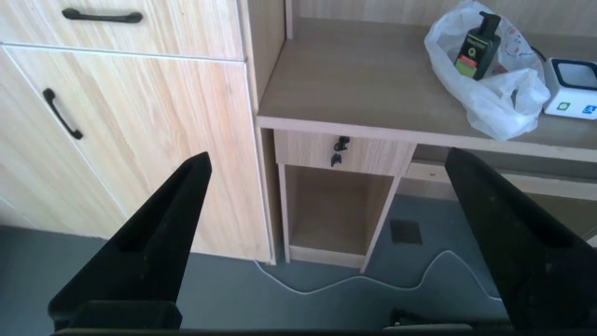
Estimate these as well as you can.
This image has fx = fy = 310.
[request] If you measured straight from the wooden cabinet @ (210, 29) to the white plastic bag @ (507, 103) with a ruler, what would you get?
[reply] 51.4 centimeters.
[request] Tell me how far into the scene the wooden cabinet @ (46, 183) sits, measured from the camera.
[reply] 85.2 centimeters.
